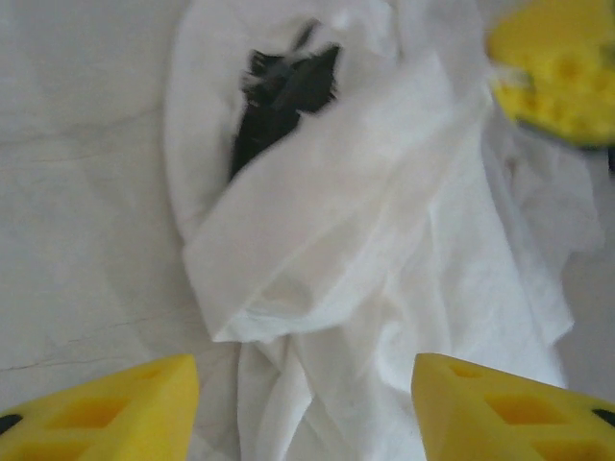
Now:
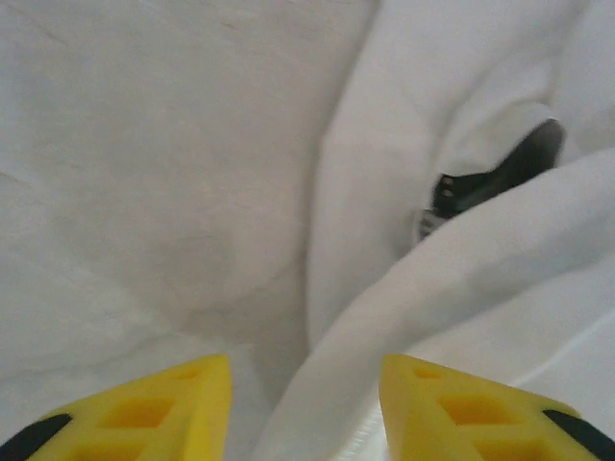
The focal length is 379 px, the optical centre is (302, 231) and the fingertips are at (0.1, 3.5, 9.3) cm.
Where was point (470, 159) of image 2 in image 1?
[273, 44]
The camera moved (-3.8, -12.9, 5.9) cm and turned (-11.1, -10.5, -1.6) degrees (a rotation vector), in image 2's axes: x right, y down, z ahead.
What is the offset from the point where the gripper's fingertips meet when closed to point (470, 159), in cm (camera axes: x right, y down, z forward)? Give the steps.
Match in image 1: (273, 44)
Lens distortion: small
Without the rotation = (273, 44) rotated by (11.1, 10.5, 1.6) degrees = (351, -59)
Shift in y = -59 - 159 = -218 px
Pixels from centre = -59 - 231 = -290 px
Depth = (focal length × move down - pixels from centre × move ahead) / shift = (379 × (-12.9) - (-290) × 5.9) / (-218) = (-4889.1 - (-1711)) / (-218) = -3178.1 / (-218) = 14.6 cm
Right of the camera = (x - centre x) × depth / focal length = (470 - 302) × 14.6 / 379 = 6.5 cm
Down from the camera = (y - centre y) × depth / focal length = (159 - 231) × 14.6 / 379 = -2.8 cm
From the fingertips = (right, down, depth) - fingertips = (6.5, -2.8, 14.6) - (0.1, 3.5, 9.3) = (6.4, -6.3, 5.3) cm
Between the fingers? no
